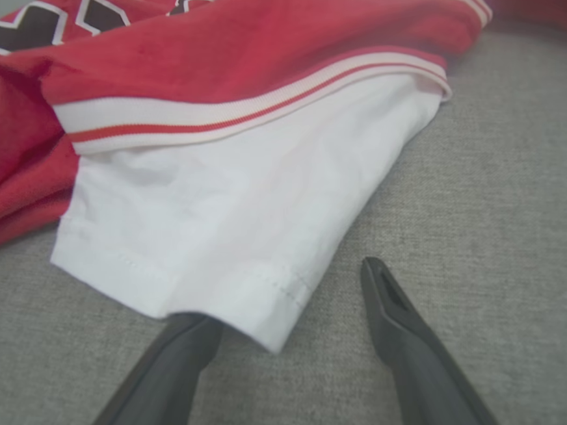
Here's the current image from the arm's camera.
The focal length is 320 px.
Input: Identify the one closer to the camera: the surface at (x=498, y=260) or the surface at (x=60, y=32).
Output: The surface at (x=498, y=260).
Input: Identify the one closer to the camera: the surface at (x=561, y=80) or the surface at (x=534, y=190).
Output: The surface at (x=534, y=190).
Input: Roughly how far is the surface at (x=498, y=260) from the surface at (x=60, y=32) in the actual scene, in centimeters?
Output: Approx. 18.9 cm.
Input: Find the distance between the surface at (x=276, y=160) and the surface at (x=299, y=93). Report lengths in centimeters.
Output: Approx. 3.0 cm.
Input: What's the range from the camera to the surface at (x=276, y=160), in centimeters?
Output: Approx. 11.8 cm.
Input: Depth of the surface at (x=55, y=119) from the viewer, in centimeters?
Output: Approx. 11.3 cm.
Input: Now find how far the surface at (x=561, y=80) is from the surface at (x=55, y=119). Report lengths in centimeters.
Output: Approx. 20.6 cm.
